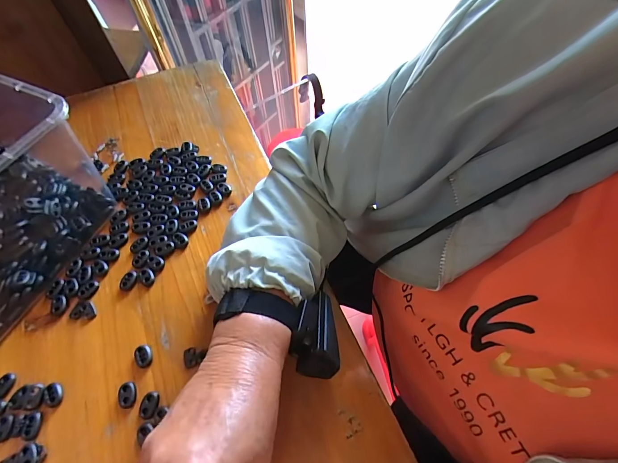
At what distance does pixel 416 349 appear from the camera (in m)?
0.289

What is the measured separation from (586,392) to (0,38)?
83.4 centimetres

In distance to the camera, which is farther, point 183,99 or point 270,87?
point 270,87

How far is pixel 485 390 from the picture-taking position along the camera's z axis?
0.237m

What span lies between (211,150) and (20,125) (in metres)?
0.254

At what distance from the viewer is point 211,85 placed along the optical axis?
0.541 metres

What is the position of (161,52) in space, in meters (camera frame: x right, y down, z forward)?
(-0.260, -0.316, 0.579)

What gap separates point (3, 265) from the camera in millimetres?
355

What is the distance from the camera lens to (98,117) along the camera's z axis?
0.501 meters

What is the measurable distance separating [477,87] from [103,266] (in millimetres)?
391

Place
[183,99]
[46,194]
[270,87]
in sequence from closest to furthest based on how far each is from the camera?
[46,194] < [183,99] < [270,87]

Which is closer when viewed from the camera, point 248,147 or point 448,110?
point 448,110

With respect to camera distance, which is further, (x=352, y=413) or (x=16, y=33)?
(x=16, y=33)

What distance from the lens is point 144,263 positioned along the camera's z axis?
0.368m

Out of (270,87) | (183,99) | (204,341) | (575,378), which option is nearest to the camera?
(575,378)

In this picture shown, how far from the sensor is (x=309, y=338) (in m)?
0.258

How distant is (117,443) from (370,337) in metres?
0.820

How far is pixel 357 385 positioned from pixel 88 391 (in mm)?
250

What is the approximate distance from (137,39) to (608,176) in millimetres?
712

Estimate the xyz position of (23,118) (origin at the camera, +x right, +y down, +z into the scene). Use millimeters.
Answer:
(-377, -149, 434)

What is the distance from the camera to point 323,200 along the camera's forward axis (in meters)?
0.327

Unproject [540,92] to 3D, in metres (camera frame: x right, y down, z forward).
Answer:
(0.116, -0.070, 0.165)

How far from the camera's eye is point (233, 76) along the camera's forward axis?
2.586 ft
